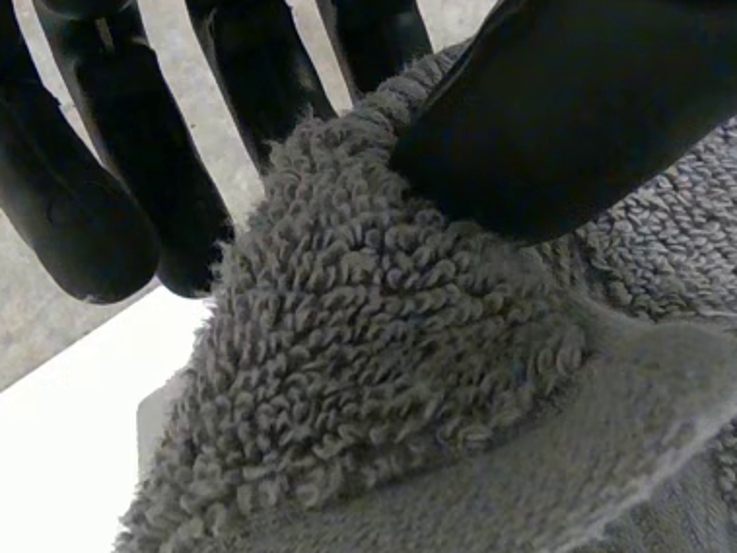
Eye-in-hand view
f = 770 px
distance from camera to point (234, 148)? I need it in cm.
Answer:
approximately 58.4 centimeters
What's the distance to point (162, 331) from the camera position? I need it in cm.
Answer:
approximately 48.7 centimeters
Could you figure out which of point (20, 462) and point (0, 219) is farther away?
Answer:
point (0, 219)
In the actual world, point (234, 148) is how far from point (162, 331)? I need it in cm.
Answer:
approximately 16.8 centimeters
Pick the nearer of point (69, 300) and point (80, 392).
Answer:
point (80, 392)
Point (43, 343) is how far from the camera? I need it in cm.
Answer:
approximately 53.8 centimeters
